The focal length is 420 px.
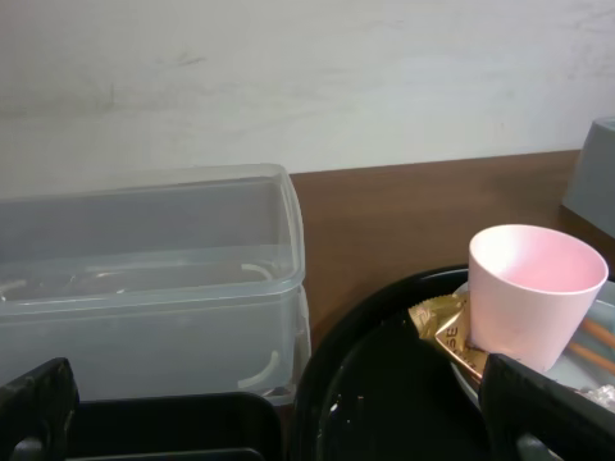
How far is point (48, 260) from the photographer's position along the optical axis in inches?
16.12

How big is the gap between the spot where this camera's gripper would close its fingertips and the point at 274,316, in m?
0.15

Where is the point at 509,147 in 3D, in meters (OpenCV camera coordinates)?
(0.316, -0.130, 0.673)

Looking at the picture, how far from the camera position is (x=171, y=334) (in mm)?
240

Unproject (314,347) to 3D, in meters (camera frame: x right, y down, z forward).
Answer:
(0.005, 0.092, 0.329)

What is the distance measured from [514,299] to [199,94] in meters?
0.46

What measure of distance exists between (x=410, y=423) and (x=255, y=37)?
47.2 cm

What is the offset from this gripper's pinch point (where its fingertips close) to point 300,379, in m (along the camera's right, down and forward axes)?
(0.002, 0.066, 0.184)

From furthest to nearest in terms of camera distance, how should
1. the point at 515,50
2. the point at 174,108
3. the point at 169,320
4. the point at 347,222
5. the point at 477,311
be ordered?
1. the point at 515,50
2. the point at 174,108
3. the point at 347,222
4. the point at 477,311
5. the point at 169,320

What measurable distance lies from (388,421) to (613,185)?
0.37 metres

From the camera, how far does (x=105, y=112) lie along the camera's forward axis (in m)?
0.54

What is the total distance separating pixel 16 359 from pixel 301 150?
457mm

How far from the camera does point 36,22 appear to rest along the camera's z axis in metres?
0.48

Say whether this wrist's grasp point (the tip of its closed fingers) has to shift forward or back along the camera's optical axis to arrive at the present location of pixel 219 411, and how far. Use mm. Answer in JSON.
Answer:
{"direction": "forward", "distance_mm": 145}

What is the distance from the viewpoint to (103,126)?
1.801 feet

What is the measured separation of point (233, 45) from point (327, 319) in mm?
375

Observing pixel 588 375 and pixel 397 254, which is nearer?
pixel 588 375

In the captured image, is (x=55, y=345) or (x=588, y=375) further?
(x=588, y=375)

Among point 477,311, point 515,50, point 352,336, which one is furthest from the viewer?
point 515,50

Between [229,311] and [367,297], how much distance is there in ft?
0.58

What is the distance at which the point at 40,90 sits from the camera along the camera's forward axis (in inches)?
20.23

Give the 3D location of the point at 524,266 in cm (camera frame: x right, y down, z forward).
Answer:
(15.3, 2.6, 30.3)

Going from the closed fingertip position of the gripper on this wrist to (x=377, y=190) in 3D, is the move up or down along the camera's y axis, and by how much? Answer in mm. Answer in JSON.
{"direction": "up", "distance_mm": 89}

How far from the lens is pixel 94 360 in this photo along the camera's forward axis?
24.8 centimetres

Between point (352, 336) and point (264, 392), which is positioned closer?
point (264, 392)

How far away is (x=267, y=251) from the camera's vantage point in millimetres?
423

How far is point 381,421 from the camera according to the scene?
10.59 inches
